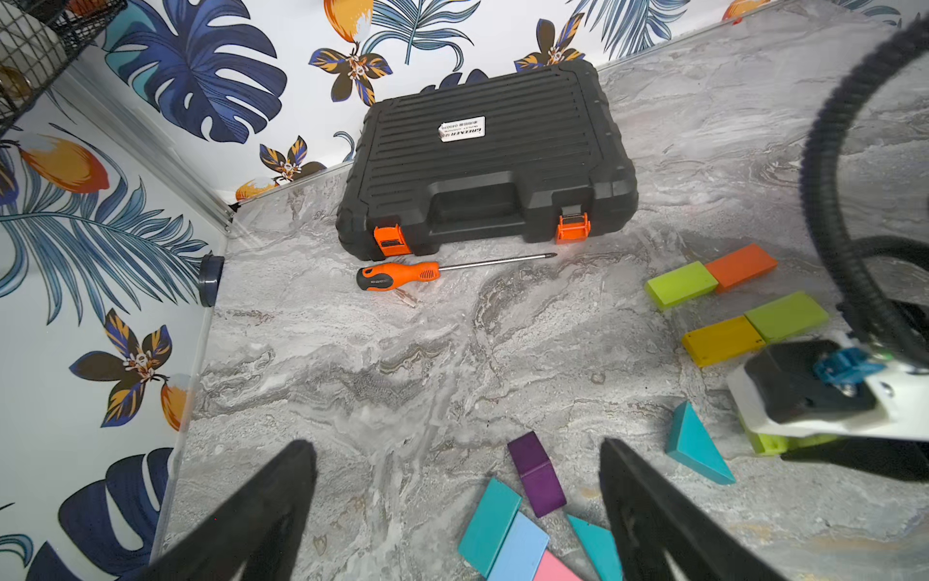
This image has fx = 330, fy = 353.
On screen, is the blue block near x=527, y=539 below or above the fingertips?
In the picture, the blue block near x=527, y=539 is below the fingertips.
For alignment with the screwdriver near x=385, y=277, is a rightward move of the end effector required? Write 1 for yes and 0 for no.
0
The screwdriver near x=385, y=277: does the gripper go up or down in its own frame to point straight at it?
To aim directly at the screwdriver near x=385, y=277, the end effector must shift, in its own frame, down.
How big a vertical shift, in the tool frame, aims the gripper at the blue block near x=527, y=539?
In the wrist camera image, the vertical offset of the blue block near x=527, y=539 from the gripper's pointing line is 20.8 cm down.
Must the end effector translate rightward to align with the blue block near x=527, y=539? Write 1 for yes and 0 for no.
1
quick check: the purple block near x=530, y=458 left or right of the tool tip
Measured against the claw, the purple block near x=530, y=458 lies right.
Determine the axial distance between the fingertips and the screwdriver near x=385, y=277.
Measured along the approach axis, the fingertips are short of the screwdriver near x=385, y=277 by 30.9 cm.
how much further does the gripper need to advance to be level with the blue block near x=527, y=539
The along-axis distance from the fingertips to the blue block near x=527, y=539 works out to 8.1 cm.
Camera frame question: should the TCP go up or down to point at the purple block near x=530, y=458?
To face the purple block near x=530, y=458 head-on, the arm should shift in its camera frame down.
